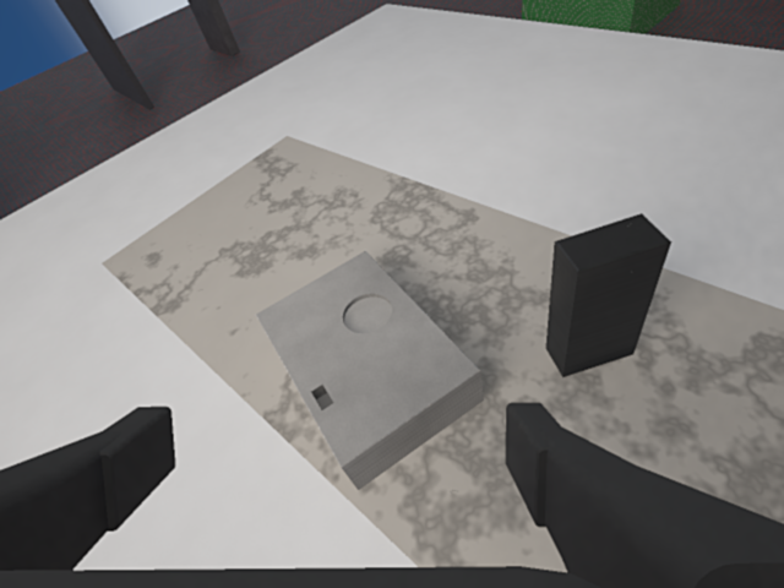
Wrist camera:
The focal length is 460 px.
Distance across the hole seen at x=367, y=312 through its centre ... 0.033 m
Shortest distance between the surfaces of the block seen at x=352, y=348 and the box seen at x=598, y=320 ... 0.049 m
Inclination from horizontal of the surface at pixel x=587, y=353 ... 90°
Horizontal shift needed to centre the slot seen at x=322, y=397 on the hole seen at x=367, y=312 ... 0.062 m
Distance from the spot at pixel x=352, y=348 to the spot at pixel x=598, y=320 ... 0.139 m
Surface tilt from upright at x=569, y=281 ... 0°
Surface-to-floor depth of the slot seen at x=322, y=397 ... 0.010 m
